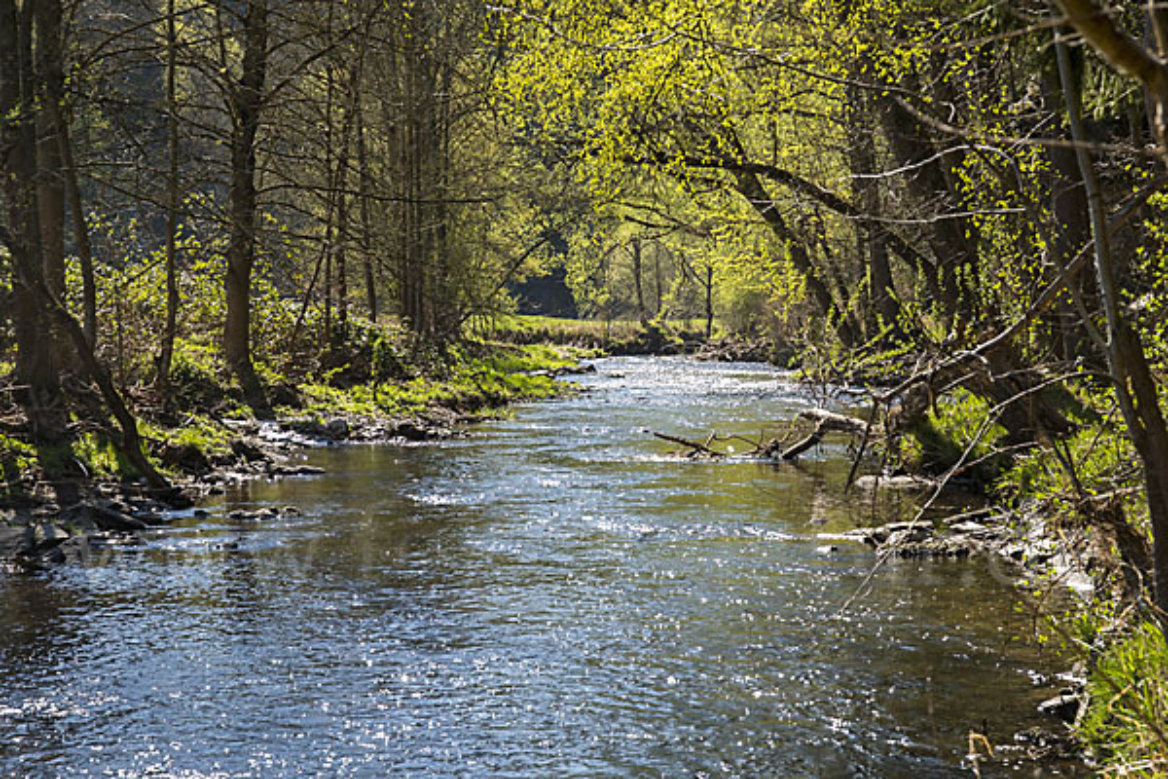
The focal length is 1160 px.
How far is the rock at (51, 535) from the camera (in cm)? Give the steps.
Endpoints: (36, 535), (69, 536)
True size ≈ 35.5 cm
Size in pixels = sqrt((69 - 36)^2 + (536 - 535)^2) = 33 px
Depth = focal length * true size / size in pixels = 1160 * 35.5 / 33 = 1247.9 cm
